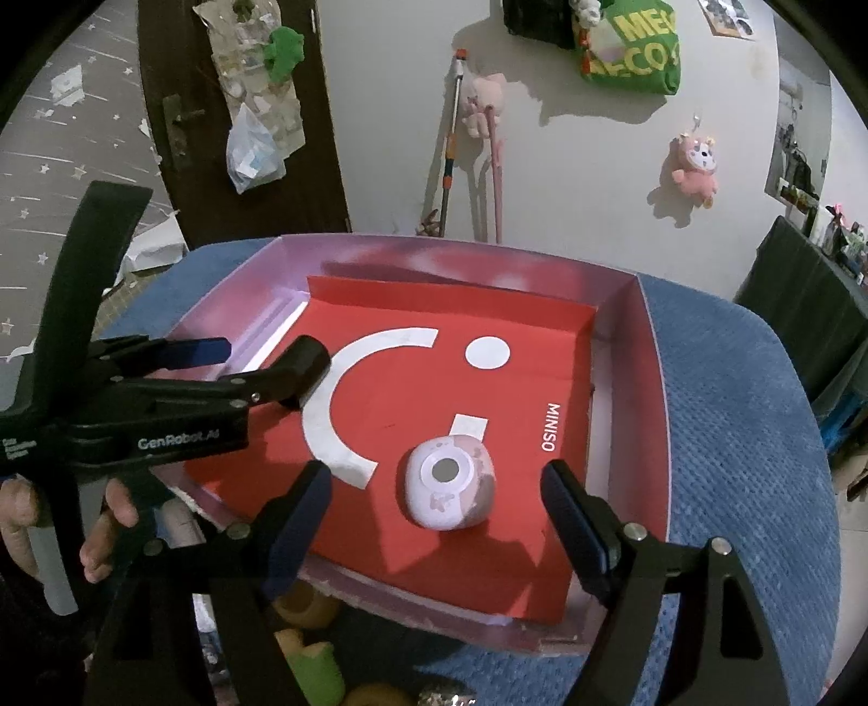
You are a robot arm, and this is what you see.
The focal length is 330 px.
### Which is further off, the blue textured cloth or the pale round gadget?
The blue textured cloth.

### What's the grasp width for the pale round gadget in m? No need to be exact.
Approximately 0.04 m.

